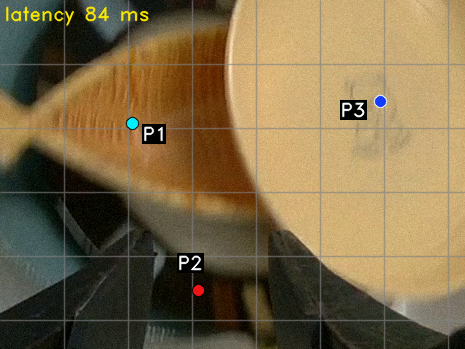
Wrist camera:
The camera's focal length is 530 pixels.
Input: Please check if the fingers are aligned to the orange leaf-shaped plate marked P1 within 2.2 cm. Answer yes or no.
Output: no
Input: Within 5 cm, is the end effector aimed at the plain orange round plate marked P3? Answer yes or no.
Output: no
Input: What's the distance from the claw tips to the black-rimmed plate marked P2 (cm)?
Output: 8.5 cm
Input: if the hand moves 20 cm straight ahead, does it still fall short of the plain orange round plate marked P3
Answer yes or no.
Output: no
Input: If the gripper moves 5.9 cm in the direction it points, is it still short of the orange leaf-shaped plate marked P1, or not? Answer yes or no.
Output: yes
